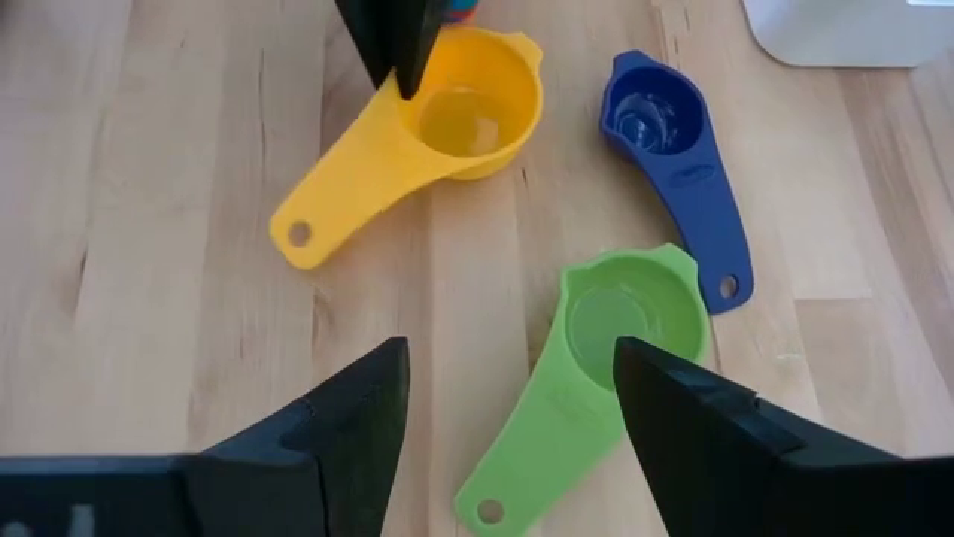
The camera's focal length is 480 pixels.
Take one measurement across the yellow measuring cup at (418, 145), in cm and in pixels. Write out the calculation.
Real span ~ 13.8 cm
Edges: (290, 259), (534, 43)
Span in the image = sqrt((534 - 290)**2 + (259 - 43)**2) = 326 px
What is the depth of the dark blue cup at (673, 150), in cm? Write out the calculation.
Real span ~ 13.2 cm
Edges: (617, 55), (753, 285)
Span in the image = sqrt((753 - 617)**2 + (285 - 55)**2) = 267 px
Distance = focal length * real span / span in the image = 480 * 13.2 / 267 = 23.7 cm
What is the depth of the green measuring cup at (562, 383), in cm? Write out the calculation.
Real span ~ 13.0 cm
Edges: (463, 483), (690, 256)
Span in the image = sqrt((690 - 463)**2 + (483 - 256)**2) = 321 px
Distance = focal length * real span / span in the image = 480 * 13.0 / 321 = 19.4 cm
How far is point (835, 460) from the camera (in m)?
0.056
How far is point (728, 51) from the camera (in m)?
0.285
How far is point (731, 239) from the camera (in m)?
0.231
